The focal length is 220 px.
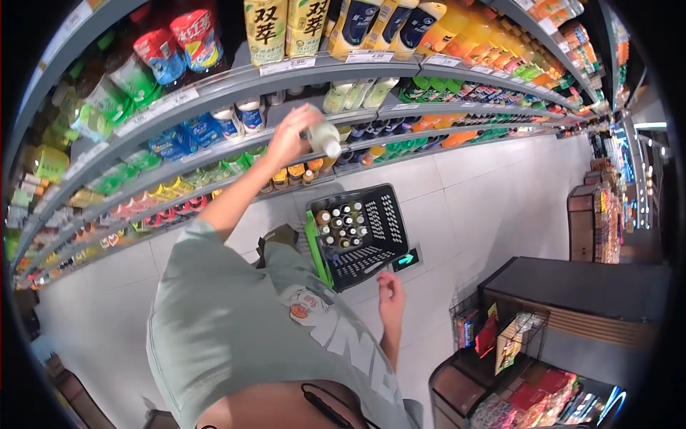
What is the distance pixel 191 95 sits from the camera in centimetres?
27.3

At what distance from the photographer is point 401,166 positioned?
1565mm

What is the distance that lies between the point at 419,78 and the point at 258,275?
0.681 meters

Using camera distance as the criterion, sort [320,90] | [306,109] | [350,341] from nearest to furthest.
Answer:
[350,341] < [306,109] < [320,90]

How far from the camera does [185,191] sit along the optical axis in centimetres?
78.2

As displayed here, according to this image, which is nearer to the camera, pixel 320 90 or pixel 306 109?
pixel 306 109

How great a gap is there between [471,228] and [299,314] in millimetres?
2075

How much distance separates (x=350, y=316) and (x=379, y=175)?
128.5 cm

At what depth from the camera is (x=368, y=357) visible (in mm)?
284

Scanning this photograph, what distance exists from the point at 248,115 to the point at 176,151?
0.702 feet

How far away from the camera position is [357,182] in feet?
5.055

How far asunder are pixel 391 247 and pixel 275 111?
91.9 cm

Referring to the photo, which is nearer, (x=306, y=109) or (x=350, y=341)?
(x=350, y=341)

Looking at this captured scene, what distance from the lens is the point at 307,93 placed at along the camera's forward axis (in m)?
0.618

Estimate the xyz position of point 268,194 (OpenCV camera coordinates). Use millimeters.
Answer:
(-449, -116, 1287)

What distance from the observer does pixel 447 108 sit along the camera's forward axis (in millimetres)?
773

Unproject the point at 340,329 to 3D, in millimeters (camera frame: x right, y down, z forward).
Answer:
(-3, 179, 310)

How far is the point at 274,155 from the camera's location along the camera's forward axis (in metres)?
0.416

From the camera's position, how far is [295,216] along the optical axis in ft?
4.748

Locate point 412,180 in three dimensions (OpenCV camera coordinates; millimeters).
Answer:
(548, -259, 1638)

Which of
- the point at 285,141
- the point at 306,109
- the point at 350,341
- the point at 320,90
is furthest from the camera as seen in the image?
the point at 320,90

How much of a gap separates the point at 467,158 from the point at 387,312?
1.900m
